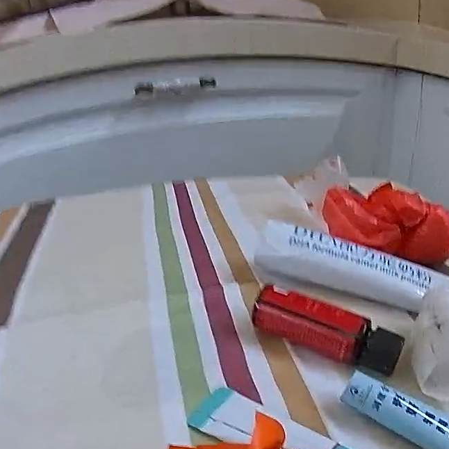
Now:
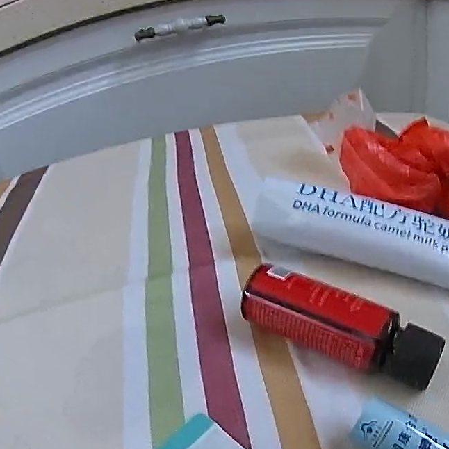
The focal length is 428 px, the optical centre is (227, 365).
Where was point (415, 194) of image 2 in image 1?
[381, 239]
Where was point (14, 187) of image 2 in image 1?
[26, 213]
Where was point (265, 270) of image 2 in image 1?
[270, 287]
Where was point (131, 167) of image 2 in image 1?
[137, 207]
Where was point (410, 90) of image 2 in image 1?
[375, 154]
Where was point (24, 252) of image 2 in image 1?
[47, 267]
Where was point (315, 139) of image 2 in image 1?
[297, 196]
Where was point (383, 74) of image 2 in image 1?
[351, 140]
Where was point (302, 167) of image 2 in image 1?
[288, 217]
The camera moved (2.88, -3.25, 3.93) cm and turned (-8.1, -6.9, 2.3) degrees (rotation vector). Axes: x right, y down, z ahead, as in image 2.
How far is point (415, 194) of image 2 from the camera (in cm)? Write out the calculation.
Match in image 1: (381, 239)
Lens distortion: too large to triangulate
Estimated depth: about 17.4 cm
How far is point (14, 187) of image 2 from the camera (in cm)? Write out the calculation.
Match in image 1: (26, 213)
Lens distortion: too large to triangulate
Estimated depth: about 31.4 cm
